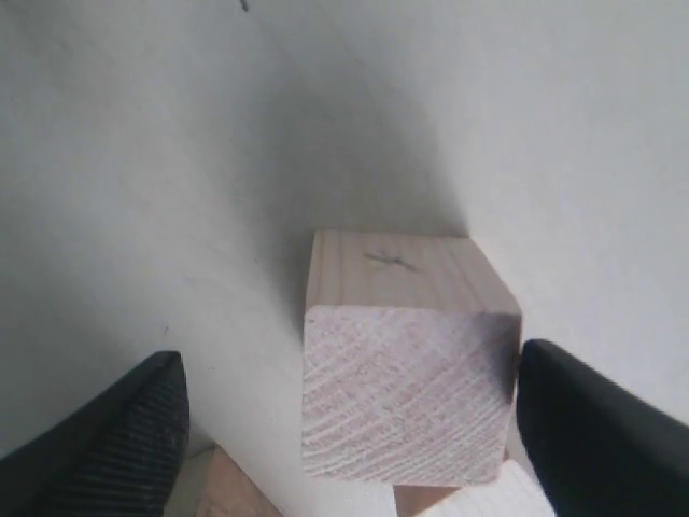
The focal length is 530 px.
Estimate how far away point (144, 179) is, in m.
0.16
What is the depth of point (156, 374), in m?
0.10
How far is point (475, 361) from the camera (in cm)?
12.1
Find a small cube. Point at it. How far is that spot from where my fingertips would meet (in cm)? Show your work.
Where the fingertips would meet: pixel (349, 387), depth ≈ 12.0 cm
Small cube: pixel (409, 365), depth ≈ 12.1 cm
Ahead = object depth - fingertip depth = 12.1 - 12.0 = 0.1 cm
Right of the fingertips ≈ 1.4 cm
Down from the fingertips ≈ -0.5 cm
Total distance = sqrt(ahead^2 + right^2 + down^2) = sqrt(0.1^2 + 1.4^2 + (-0.5)^2) = 1.5 cm
